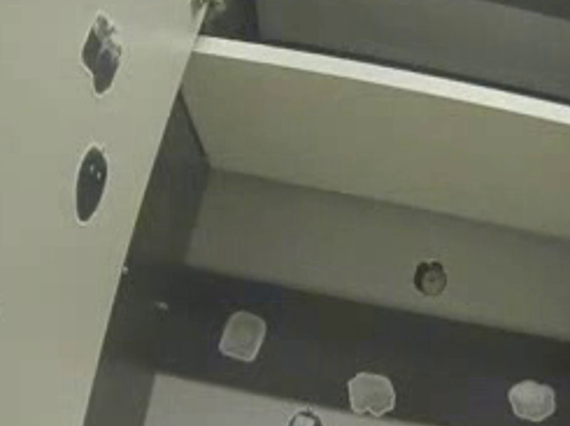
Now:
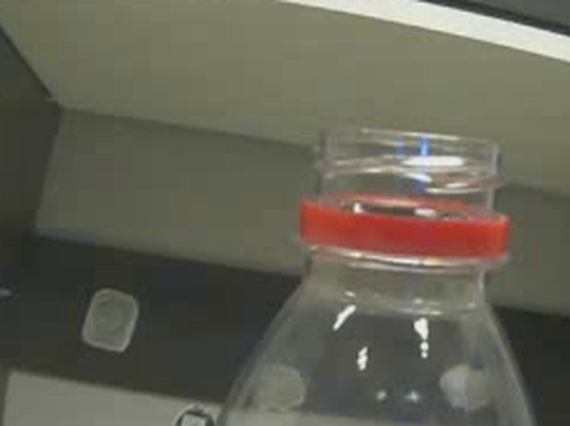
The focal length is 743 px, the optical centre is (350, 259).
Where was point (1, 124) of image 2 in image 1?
[170, 179]
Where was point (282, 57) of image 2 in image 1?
[391, 128]
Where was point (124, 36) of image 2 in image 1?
[277, 109]
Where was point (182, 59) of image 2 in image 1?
[317, 129]
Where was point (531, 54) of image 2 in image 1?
[565, 126]
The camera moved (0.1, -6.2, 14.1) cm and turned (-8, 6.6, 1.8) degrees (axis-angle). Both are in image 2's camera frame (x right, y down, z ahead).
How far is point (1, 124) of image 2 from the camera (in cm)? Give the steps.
In image 1: (170, 179)
Lens distortion: too large to triangulate
Depth by eye ≈ 40.4 cm
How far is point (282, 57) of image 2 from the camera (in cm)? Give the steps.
In image 1: (391, 128)
Lens distortion: too large to triangulate
Depth by eye ≈ 37.7 cm
